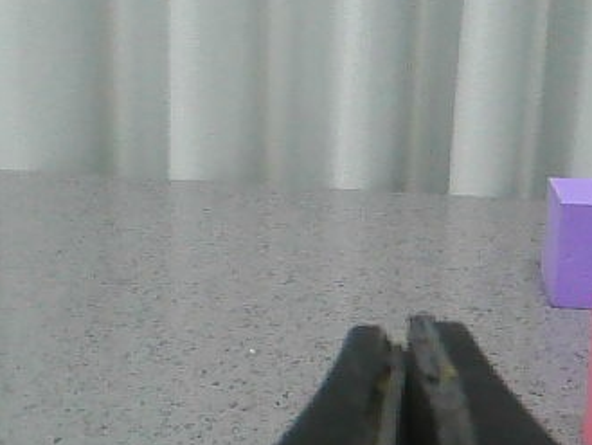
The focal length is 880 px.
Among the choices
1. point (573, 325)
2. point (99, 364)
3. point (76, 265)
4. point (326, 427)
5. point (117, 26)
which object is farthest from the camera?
point (117, 26)

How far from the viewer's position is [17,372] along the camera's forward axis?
1.339 feet

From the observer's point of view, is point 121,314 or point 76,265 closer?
point 121,314

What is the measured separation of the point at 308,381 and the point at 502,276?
0.179 metres

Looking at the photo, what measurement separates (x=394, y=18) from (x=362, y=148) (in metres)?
0.108

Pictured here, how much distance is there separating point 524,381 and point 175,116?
416mm

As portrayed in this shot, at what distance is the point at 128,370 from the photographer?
40.9 cm

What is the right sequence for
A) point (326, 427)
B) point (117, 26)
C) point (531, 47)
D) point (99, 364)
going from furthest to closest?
1. point (117, 26)
2. point (531, 47)
3. point (99, 364)
4. point (326, 427)

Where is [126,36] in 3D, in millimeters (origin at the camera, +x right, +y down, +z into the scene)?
(-138, -153, 743)

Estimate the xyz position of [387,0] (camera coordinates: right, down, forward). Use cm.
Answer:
(7.2, -17.6, 69.0)

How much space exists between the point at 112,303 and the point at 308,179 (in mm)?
297

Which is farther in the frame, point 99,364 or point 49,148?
point 49,148

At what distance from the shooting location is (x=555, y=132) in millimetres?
709

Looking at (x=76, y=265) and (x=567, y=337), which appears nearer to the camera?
(x=567, y=337)

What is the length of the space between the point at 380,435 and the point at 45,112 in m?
0.698

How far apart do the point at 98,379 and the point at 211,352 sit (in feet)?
0.172

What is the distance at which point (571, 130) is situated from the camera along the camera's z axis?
699mm

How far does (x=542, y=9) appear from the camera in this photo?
0.686m

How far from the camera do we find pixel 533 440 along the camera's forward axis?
3.37 inches

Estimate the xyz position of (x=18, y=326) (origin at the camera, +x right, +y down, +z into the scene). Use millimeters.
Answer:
(-134, 50, 456)

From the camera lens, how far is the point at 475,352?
0.110m

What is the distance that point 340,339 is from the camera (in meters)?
0.438

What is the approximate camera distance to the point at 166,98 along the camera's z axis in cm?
74.1
